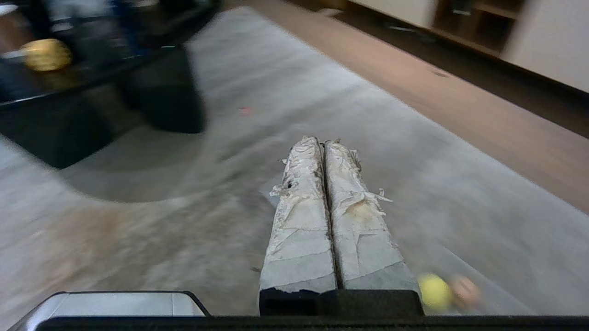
Of the point at [430, 135] and the beige die at [466, 291], which sits deeper in the scene? -> point at [430, 135]
How long would a straight line from the beige die at [466, 291] to the tennis ball at [434, 291] be, in millimeters? A rough figure will do. Just the number. -> 71
whats closer to the camera the point at [369, 122] or the point at [119, 112] -> point at [369, 122]
the point at [226, 186] further from lens than the tennis ball at [434, 291] -> yes
In this picture, how far from the camera is the point at [447, 127], in millimeters? A rough figure will do. Just the number. -> 1023
